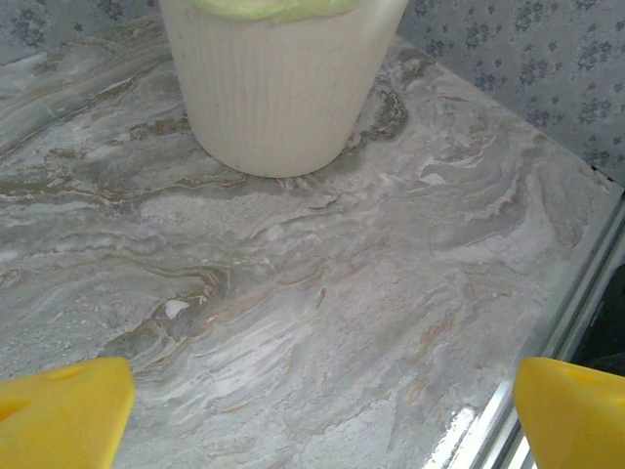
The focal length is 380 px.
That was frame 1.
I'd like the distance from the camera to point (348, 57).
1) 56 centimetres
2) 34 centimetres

2)

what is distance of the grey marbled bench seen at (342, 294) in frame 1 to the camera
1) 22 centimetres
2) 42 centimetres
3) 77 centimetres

2)

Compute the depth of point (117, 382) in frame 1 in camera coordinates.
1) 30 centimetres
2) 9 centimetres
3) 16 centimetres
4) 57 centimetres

2)

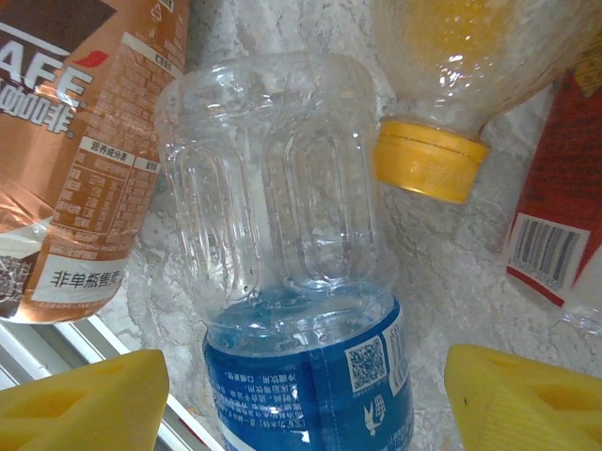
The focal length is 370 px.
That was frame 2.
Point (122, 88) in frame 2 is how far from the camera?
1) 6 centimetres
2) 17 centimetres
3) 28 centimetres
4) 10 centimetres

4)

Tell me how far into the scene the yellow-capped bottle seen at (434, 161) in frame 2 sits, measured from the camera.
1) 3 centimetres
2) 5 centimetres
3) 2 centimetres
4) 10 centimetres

4)

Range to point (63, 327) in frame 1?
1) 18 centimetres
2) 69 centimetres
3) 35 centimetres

3)

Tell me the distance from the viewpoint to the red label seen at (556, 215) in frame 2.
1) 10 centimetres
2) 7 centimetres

1)

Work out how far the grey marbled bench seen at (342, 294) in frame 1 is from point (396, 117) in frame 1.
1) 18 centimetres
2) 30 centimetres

2)

